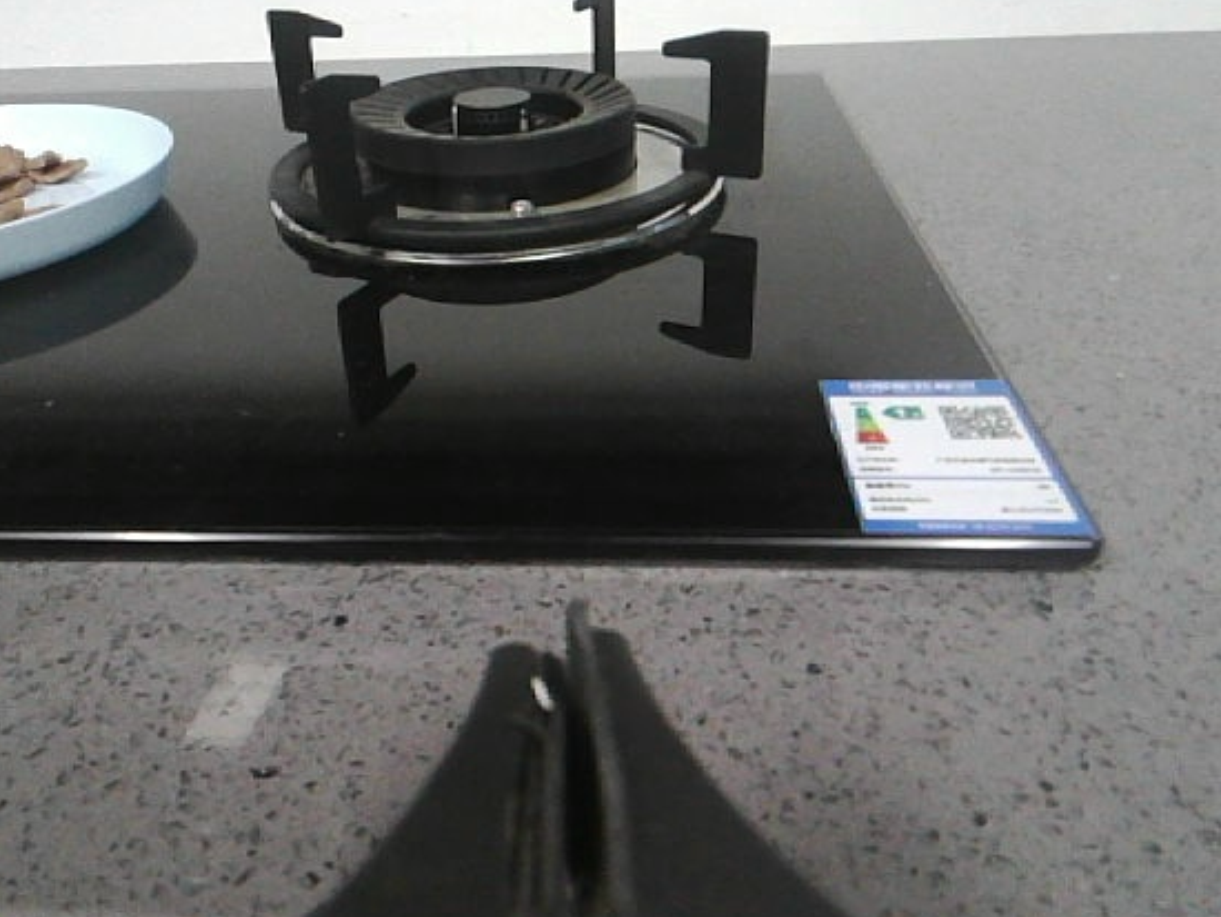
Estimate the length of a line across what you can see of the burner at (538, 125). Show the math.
Actual span ≈ 15.4 cm
Edges: (304, 142), (763, 109)
Span in pixels = sqrt((763 - 304)^2 + (142 - 109)^2) = 460 px
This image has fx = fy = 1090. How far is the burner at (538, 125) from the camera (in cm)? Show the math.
Depth = focal length * actual span / span in pixels = 1090 * 15.4 / 460 = 36.5 cm
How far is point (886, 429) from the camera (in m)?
0.26
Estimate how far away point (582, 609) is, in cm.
21.2
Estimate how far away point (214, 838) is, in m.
0.18
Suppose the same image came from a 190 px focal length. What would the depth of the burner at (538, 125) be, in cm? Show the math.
Depth = focal length * actual span / span in pixels = 190 * 15.4 / 460 = 6.4 cm
